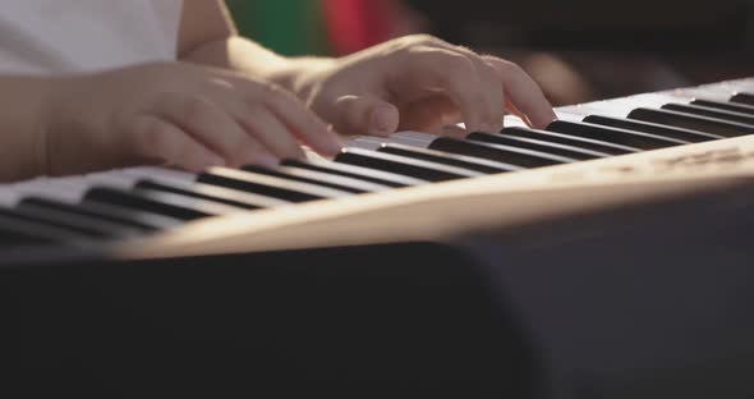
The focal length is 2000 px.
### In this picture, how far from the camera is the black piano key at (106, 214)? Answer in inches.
32.9 inches

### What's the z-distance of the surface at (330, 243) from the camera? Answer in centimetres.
76.0 centimetres

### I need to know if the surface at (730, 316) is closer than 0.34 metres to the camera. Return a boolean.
false

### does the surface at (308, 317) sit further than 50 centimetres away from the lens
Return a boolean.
true

